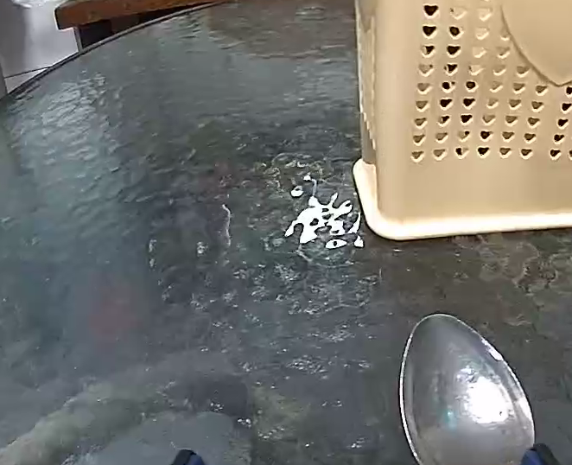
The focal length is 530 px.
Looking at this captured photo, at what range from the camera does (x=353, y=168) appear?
0.27 meters

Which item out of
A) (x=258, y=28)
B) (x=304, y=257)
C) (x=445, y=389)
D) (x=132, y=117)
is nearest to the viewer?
(x=445, y=389)

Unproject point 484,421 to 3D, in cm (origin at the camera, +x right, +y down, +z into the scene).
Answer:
(5.2, 5.0, 12.8)

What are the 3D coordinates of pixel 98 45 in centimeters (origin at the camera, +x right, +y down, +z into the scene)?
(-19.4, -19.3, 49.5)

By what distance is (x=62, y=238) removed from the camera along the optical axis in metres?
0.25

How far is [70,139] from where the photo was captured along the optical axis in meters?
0.33

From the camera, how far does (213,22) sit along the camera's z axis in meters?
0.51

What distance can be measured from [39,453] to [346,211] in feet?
0.53

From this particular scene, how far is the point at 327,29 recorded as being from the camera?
1.507 ft

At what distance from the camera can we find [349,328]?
184 mm

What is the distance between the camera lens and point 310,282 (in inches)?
8.04

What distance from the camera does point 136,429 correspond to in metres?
0.16

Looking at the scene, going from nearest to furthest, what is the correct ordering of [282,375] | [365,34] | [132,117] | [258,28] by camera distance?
1. [282,375]
2. [365,34]
3. [132,117]
4. [258,28]

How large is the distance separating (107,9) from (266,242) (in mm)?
680

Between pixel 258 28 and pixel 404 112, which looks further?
pixel 258 28

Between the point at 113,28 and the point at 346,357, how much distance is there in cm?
76.9

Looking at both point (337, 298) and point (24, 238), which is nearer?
point (337, 298)

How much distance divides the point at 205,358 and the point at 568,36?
6.68 inches

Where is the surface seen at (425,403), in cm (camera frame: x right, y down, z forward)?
(3.8, 4.7, 13.8)

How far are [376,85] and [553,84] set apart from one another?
0.07 m

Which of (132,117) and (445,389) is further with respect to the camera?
(132,117)

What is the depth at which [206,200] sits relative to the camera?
0.26 meters

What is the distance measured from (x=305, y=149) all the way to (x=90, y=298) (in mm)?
138
